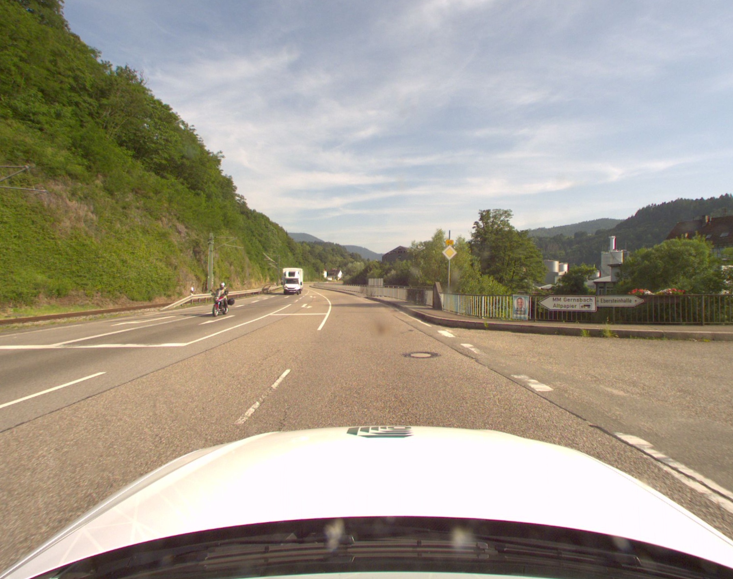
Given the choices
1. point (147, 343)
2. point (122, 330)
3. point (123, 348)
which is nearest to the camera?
point (123, 348)

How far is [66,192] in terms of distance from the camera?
34316mm

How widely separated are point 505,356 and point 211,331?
9902 millimetres

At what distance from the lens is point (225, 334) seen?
13013mm

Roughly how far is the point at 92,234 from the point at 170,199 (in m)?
16.9

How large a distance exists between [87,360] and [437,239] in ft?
68.1

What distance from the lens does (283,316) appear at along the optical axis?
2053 centimetres

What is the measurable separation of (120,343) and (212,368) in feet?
18.5

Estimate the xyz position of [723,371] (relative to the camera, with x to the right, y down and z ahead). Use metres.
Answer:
(5.97, 1.35, 6.51)

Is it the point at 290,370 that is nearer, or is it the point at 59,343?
the point at 290,370

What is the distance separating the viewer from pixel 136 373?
23.7ft

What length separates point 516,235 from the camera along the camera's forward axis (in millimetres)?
74218

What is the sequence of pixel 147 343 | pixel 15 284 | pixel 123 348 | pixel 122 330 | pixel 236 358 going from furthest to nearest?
pixel 15 284, pixel 122 330, pixel 147 343, pixel 123 348, pixel 236 358

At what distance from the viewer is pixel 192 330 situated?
14414mm

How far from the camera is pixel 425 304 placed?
24.7 meters

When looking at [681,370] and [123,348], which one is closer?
[681,370]

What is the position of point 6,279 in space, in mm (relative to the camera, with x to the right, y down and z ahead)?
(-21226, -602, 23639)

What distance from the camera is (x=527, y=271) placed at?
72872mm

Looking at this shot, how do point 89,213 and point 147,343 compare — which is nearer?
point 147,343

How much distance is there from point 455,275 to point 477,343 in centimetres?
1418

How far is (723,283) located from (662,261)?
638 cm

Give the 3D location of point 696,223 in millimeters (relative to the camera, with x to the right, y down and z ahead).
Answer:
(61234, -12142, 71473)

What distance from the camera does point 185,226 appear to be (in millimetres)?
50629
